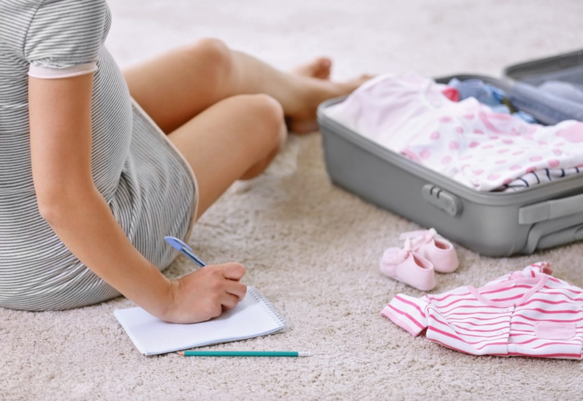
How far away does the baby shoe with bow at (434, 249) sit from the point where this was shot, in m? I'd estimate 1.609 m.
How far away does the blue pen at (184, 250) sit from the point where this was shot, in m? I'd estimate 1.514 m.
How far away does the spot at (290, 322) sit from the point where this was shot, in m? I'd estimate 1.500 m.
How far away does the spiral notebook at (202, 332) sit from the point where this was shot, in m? I'd estimate 1.457 m.
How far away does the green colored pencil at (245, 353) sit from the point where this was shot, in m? I'd estimate 1.426 m.
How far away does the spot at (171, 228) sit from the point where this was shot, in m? I'd estimate 1.575 m.
